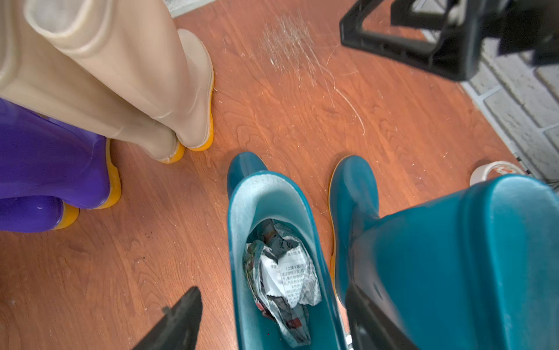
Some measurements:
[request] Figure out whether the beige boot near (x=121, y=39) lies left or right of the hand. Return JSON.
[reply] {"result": "left"}
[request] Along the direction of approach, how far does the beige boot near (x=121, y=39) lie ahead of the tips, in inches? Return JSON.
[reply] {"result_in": 4.6}
